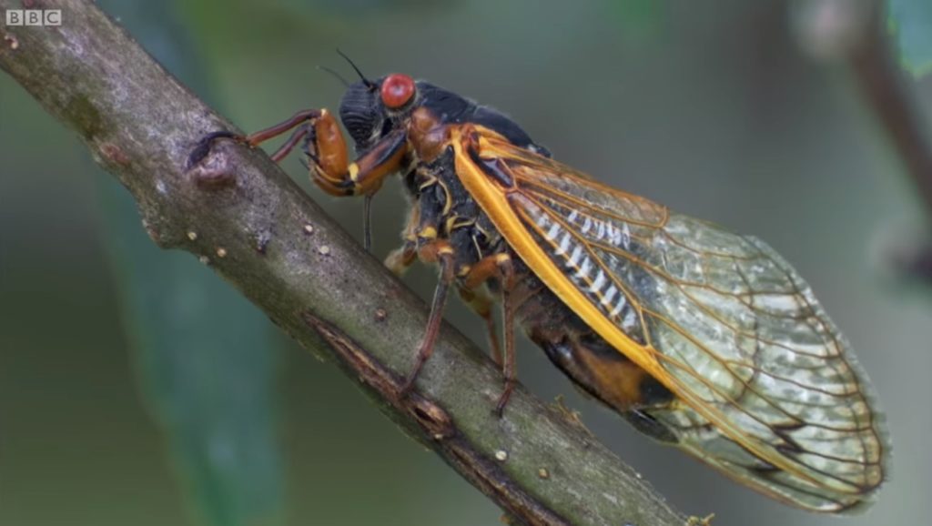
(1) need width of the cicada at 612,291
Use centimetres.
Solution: 1.5 centimetres
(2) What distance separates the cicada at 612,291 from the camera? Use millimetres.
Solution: 104 millimetres
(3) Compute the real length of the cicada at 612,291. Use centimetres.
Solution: 3.9 centimetres
